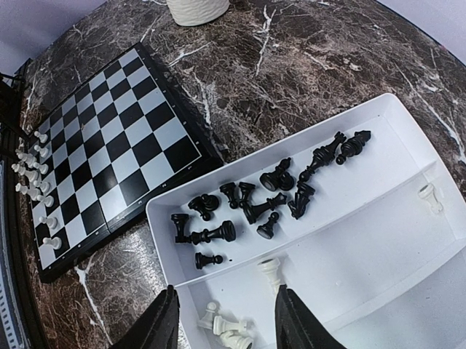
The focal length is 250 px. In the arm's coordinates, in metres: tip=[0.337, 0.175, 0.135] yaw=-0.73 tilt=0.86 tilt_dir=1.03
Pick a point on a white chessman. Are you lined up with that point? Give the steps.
White chessman: at (55, 243)
Spot straight below the gripper: (256, 286)
Error right in the picture ≈ -0.237 m
Error up in the picture ≈ 0.029 m
Picture right, in the arm's axes = (cos(yaw), sin(yaw)) = (cos(-0.73), sin(-0.73)) = (0.745, -0.667)
Picture up, in the arm's axes = (-sin(yaw), cos(yaw)) = (0.667, 0.745)
Move = error right × picture right + error up × picture up = -0.237 × (0.745, -0.667) + 0.029 × (0.667, 0.745) = (-0.157, 0.180) m
Target = tip + move = (0.337, 0.175) + (-0.157, 0.180) = (0.180, 0.355) m
Length of the move = √((-0.157)² + 0.180²) = 0.239 m
Lined up (within 0.02 m)? 0.239 ≥ 0.02, so no
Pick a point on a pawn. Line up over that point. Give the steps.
Pawn: at (202, 259)
Spot straight below the gripper: (256, 286)
Error right in the picture ≈ -0.047 m
Error up in the picture ≈ 0.024 m
Picture right, in the arm's axes = (cos(yaw), sin(yaw)) = (cos(-0.73), sin(-0.73)) = (0.745, -0.667)
Picture up, in the arm's axes = (-sin(yaw), cos(yaw)) = (0.667, 0.745)
Move = error right × picture right + error up × picture up = -0.047 × (0.745, -0.667) + 0.024 × (0.667, 0.745) = (-0.019, 0.049) m
Target = tip + move = (0.337, 0.175) + (-0.019, 0.049) = (0.318, 0.224) m
Length of the move = √((-0.019)² + 0.049²) = 0.053 m
Lined up to begin with (within 0.02 m)? 0.053 ≥ 0.02, so no
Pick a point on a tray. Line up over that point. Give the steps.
Tray: at (374, 262)
Spot straight below the gripper: (256, 286)
Error right in the picture ≈ 0.106 m
Error up in the picture ≈ 0.012 m
Picture right, in the arm's axes = (cos(yaw), sin(yaw)) = (cos(-0.73), sin(-0.73)) = (0.745, -0.667)
Picture up, in the arm's axes = (-sin(yaw), cos(yaw)) = (0.667, 0.745)
Move = error right × picture right + error up × picture up = 0.106 × (0.745, -0.667) + 0.012 × (0.667, 0.745) = (0.087, -0.062) m
Target = tip + move = (0.337, 0.175) + (0.087, -0.062) = (0.424, 0.113) m
Length of the move = √(0.087² + (-0.062)²) = 0.107 m
Lined up to begin with (within 0.02 m)? 0.107 ≥ 0.02, so no
